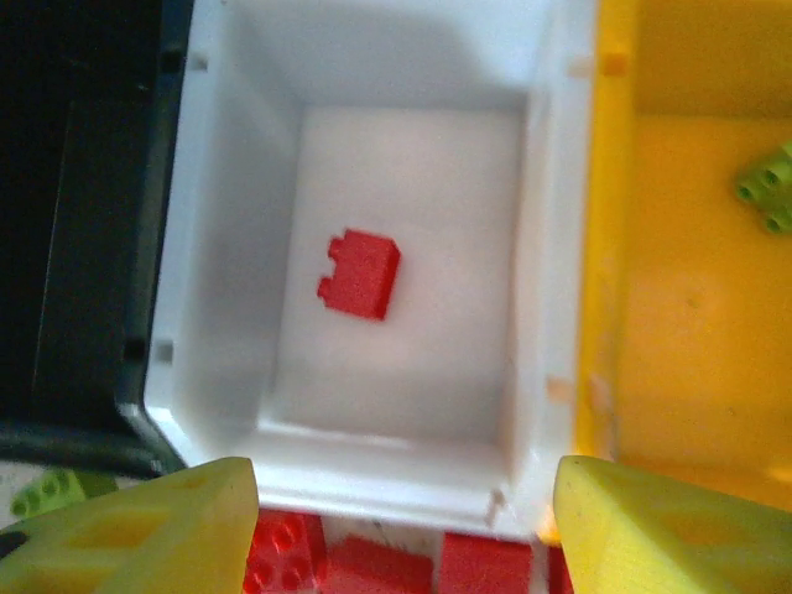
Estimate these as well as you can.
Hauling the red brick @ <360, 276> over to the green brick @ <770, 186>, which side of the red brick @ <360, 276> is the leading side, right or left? right
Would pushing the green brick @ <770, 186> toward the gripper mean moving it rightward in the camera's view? no
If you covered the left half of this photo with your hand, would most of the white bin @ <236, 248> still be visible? no
